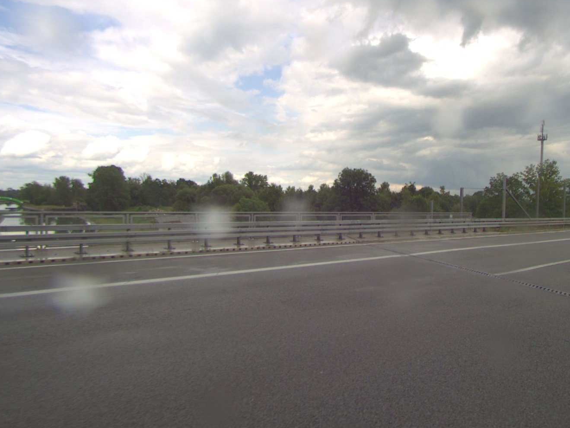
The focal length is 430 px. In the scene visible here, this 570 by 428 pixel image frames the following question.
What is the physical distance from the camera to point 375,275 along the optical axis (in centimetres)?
902

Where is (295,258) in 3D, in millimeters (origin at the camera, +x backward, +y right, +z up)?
(-12271, 315, -1208)

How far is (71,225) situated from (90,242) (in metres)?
1.44

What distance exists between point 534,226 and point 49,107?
3430cm

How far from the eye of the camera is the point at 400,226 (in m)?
21.5

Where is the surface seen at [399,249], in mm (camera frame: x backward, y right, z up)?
(-14704, 3985, -1181)

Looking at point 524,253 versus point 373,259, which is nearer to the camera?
point 373,259

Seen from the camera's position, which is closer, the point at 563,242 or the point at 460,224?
the point at 563,242

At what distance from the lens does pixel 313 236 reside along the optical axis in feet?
62.3

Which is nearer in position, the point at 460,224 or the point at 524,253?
the point at 524,253

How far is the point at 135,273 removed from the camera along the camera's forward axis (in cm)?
935

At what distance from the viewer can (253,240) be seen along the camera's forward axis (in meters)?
16.9

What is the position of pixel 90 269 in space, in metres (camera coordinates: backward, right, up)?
(-10.01, -4.34, -1.20)

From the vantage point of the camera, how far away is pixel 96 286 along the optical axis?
7.86 meters

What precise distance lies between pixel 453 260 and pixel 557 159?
7945 centimetres

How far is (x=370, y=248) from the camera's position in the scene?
1509 cm

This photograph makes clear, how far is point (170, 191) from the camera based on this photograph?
25.2 feet

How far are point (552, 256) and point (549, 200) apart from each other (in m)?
68.8

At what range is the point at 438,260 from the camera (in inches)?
454

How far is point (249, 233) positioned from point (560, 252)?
428 inches

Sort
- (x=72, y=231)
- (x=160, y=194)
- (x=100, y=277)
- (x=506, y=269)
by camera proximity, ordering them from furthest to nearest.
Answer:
1. (x=72, y=231)
2. (x=506, y=269)
3. (x=100, y=277)
4. (x=160, y=194)

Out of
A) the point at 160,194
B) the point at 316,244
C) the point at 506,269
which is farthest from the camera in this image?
the point at 316,244

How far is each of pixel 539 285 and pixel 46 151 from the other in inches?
327
